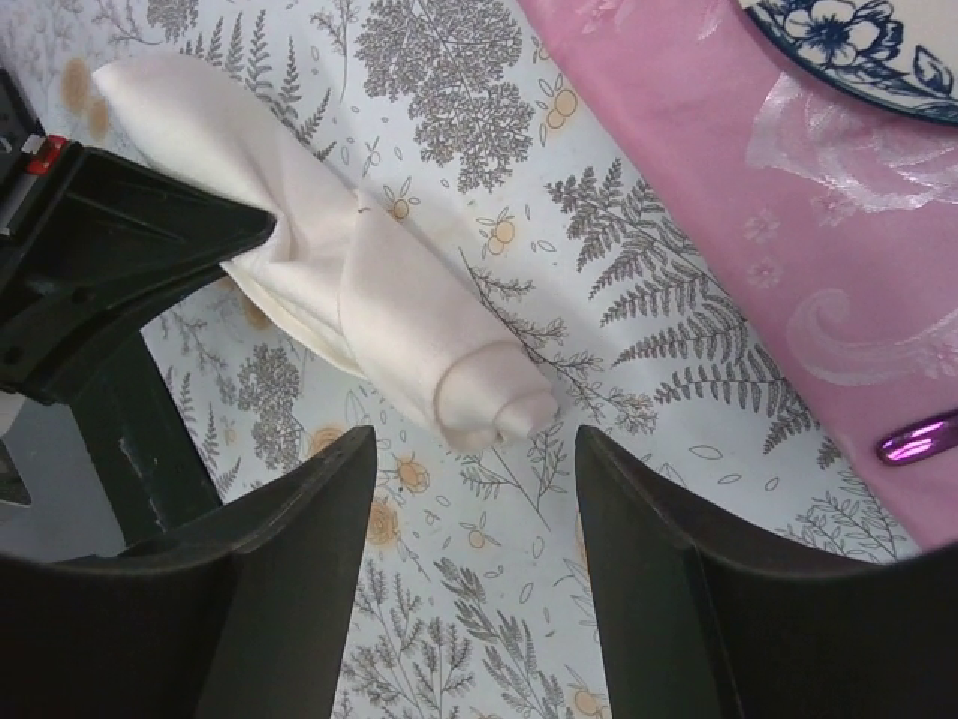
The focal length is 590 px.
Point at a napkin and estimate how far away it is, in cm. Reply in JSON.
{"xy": [340, 276], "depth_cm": 24.6}
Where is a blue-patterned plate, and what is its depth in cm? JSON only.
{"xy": [883, 51], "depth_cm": 18.0}
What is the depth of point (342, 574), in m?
0.11
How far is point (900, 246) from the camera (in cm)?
18.7
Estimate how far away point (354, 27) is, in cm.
30.1
